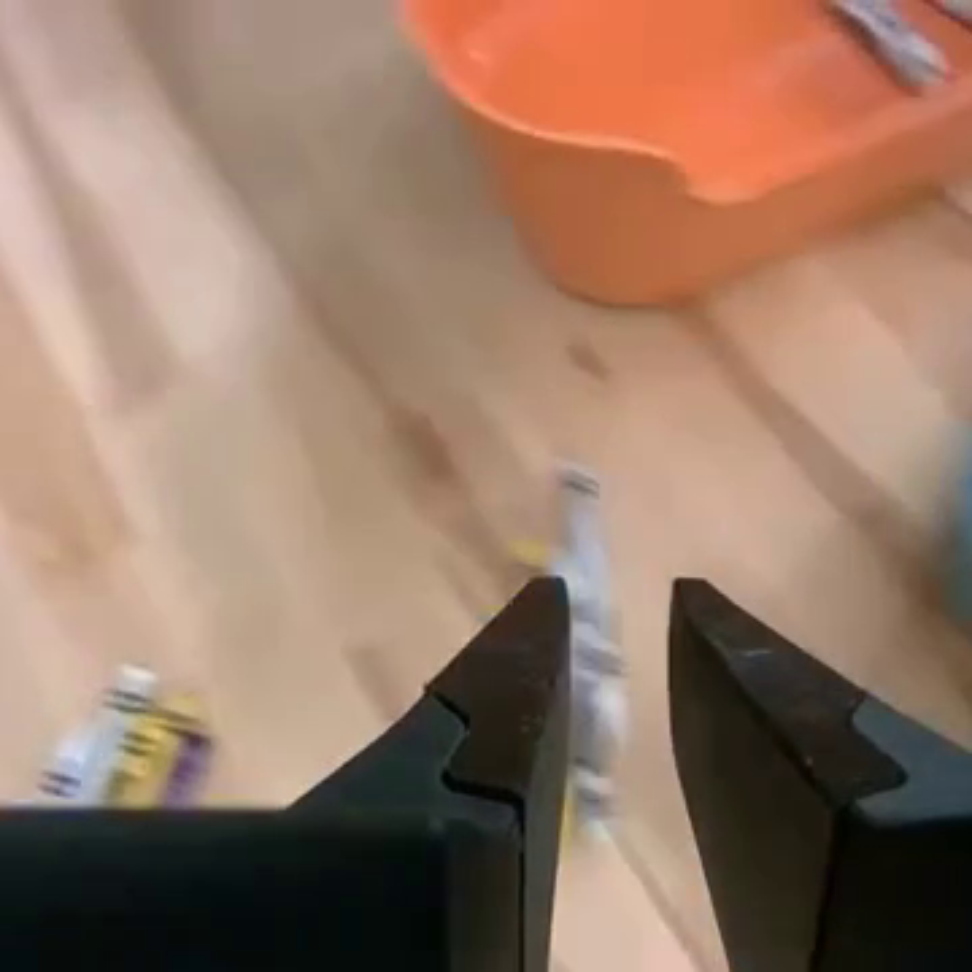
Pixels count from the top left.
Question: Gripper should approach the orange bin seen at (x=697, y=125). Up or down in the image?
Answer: Up.

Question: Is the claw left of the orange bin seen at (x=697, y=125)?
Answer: Yes.

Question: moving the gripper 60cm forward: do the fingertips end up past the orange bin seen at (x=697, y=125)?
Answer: Yes.

